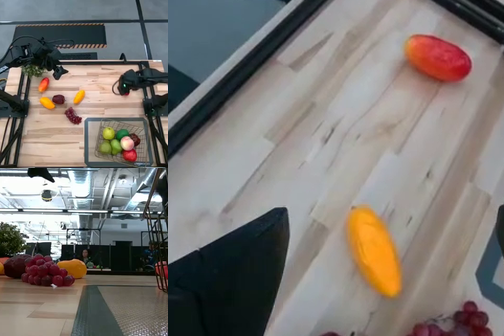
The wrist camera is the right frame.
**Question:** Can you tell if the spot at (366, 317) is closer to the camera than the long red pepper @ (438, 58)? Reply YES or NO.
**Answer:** YES.

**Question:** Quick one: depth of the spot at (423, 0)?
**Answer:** The camera is 63.6 cm from the spot at (423, 0).

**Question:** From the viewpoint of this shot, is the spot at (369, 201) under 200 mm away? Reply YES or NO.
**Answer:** NO.

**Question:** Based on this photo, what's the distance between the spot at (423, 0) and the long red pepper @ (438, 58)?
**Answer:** It's about 18.5 cm.

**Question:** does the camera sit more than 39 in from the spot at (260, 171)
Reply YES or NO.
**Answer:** NO.

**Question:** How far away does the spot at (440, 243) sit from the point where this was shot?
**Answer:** 46.8 cm.

